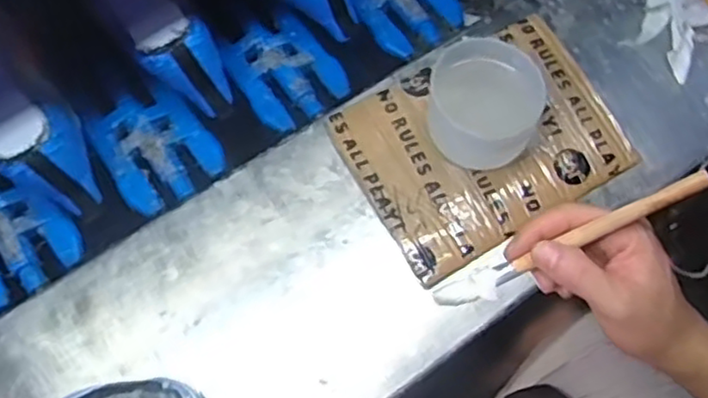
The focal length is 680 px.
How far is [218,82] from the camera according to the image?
630mm

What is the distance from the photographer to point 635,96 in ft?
2.054

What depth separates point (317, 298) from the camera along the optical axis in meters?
0.574

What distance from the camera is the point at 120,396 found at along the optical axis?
546 mm

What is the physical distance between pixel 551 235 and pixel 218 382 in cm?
30.3

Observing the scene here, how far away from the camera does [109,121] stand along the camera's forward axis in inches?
26.60

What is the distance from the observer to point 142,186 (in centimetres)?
65.6

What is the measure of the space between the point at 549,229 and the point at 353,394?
0.236 meters

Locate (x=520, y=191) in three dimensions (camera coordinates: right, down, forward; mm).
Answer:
(147, -7, 588)

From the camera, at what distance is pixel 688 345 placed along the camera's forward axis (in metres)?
0.397

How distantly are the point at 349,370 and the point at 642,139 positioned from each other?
340mm

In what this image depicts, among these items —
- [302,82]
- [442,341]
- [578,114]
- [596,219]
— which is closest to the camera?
[596,219]

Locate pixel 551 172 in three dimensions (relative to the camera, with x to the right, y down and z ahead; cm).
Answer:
(17.7, -2.4, 59.3)

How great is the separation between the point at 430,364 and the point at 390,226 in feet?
0.398

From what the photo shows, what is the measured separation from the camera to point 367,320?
1.860 ft

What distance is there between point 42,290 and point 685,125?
0.592m

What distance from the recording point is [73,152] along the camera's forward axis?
604 millimetres

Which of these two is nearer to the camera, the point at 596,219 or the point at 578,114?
the point at 596,219

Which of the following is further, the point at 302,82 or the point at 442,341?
the point at 302,82

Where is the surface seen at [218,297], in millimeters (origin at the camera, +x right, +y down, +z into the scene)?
(-108, 81, 577)

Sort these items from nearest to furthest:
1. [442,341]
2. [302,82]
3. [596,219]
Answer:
1. [596,219]
2. [442,341]
3. [302,82]

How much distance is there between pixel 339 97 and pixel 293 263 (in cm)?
18.7

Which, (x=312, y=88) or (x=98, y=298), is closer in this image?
(x=98, y=298)
